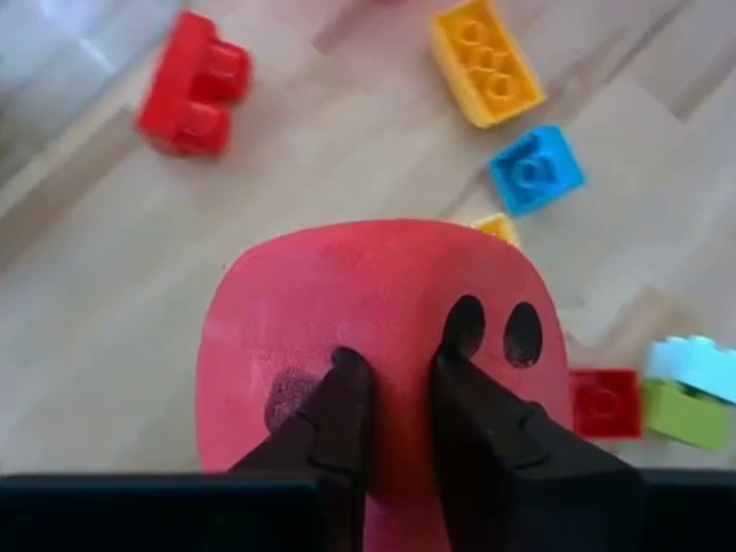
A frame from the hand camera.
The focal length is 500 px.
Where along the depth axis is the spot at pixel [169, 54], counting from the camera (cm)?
23.4 cm
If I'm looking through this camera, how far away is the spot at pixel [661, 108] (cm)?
27.4 cm
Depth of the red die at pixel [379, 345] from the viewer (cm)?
9.7 cm
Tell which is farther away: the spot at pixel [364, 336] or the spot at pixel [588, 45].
the spot at pixel [588, 45]
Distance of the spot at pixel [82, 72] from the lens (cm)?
26.3 cm
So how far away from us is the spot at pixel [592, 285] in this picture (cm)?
26.0 cm
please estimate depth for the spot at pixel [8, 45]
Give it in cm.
26.3 cm
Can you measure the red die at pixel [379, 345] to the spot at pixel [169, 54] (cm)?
20.6 cm
